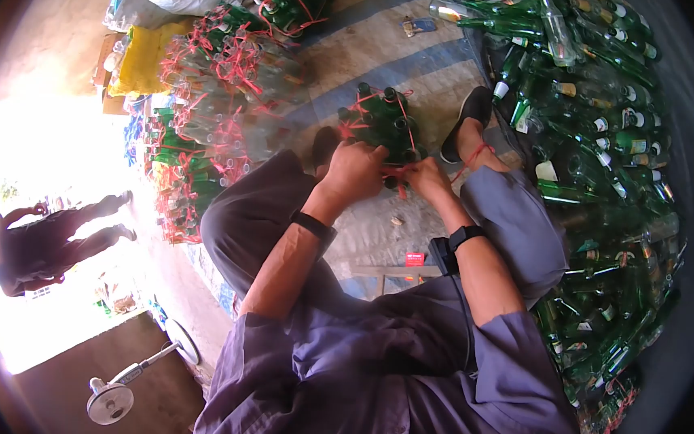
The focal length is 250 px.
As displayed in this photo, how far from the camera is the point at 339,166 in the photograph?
40.9 cm

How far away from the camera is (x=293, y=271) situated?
0.349m

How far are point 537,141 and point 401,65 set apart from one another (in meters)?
0.474

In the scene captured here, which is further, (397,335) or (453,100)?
(453,100)

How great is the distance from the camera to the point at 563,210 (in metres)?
0.554

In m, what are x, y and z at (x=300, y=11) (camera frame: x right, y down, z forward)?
(-0.154, -0.650, 0.587)

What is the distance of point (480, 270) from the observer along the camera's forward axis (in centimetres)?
30.6

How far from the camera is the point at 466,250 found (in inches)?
13.33

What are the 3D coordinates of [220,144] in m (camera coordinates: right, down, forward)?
(-0.359, -0.200, 0.623)

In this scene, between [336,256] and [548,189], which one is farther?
[336,256]

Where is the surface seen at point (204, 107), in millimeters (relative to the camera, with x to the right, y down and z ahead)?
(-522, -389, 735)

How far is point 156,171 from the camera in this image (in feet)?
3.583

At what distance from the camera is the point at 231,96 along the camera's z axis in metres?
0.789

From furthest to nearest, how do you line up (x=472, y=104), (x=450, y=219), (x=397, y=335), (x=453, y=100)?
(x=453, y=100) > (x=472, y=104) > (x=450, y=219) > (x=397, y=335)

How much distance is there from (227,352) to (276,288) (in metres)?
0.117

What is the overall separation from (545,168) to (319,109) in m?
0.754

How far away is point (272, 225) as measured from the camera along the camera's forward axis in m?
0.417

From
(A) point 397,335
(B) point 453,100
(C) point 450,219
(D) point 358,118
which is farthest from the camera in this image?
(B) point 453,100

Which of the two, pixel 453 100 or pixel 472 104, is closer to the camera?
pixel 472 104

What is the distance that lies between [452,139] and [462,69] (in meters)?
0.242

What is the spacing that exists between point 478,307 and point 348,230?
0.557 metres

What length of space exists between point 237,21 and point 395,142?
73.3 cm

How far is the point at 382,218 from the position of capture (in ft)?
2.454
